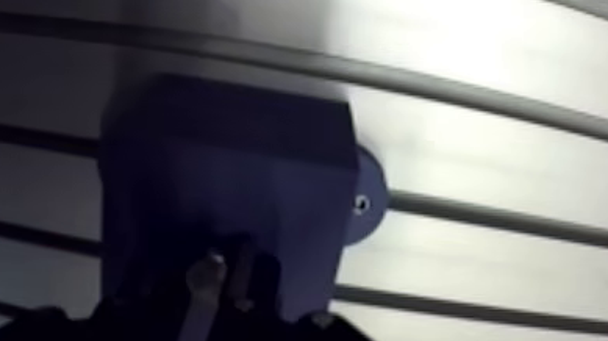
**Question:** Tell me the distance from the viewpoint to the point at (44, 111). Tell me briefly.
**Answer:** Depth: 24 centimeters.

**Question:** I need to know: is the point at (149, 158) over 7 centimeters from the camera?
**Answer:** yep

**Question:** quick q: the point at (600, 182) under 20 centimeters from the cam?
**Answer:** nope

